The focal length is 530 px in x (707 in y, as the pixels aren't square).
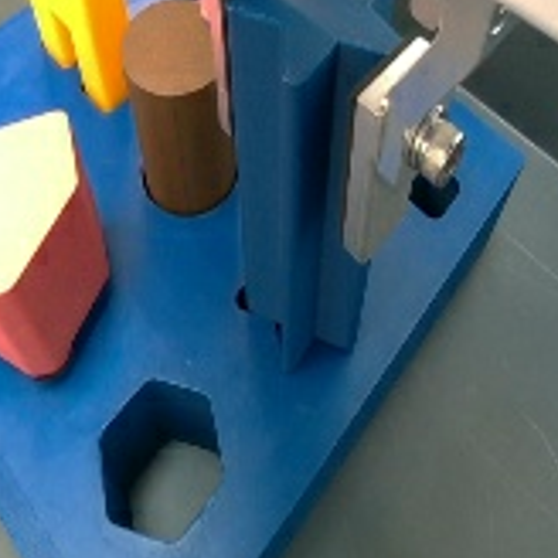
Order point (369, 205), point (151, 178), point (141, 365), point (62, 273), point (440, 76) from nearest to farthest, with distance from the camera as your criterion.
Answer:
point (440, 76) → point (369, 205) → point (62, 273) → point (141, 365) → point (151, 178)

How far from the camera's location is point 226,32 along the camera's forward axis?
0.435 ft

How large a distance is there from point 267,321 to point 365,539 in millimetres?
82

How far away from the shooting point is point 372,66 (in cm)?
12.0

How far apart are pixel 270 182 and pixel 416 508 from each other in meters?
0.138

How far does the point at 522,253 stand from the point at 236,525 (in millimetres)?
191

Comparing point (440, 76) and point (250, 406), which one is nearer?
point (440, 76)

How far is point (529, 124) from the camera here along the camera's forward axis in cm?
30.7

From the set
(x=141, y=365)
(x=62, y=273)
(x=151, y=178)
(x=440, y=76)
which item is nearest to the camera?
(x=440, y=76)

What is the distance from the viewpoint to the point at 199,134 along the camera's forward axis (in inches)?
7.65

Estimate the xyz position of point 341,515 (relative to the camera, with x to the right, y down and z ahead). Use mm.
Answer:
(27, 75, 225)

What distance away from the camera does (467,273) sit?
0.895ft

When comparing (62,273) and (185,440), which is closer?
(62,273)

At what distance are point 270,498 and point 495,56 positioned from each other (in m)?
0.236

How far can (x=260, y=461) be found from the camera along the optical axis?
183 millimetres

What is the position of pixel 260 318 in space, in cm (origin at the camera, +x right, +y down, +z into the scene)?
(-0.7, 1.1, 20.5)

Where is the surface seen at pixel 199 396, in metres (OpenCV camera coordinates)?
(-0.029, 0.032, 0.195)

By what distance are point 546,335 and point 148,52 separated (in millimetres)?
209

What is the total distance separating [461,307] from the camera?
265mm

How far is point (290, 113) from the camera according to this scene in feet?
0.398

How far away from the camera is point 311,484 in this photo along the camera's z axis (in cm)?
18.3

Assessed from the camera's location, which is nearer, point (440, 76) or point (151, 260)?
point (440, 76)

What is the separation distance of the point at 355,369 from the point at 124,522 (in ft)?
0.321
